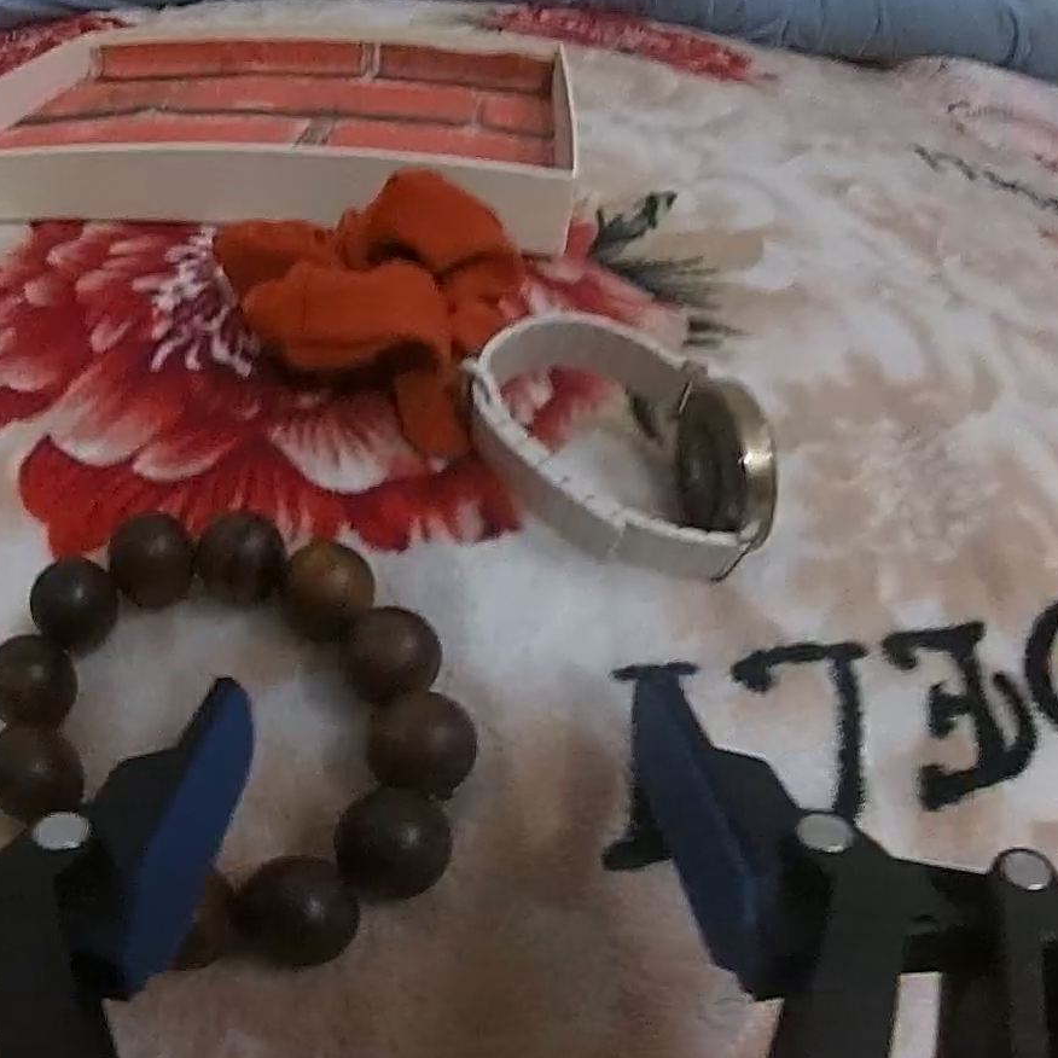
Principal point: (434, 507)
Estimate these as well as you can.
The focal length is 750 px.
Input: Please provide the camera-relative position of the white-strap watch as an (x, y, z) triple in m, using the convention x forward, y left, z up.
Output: 0.165, -0.064, 0.013
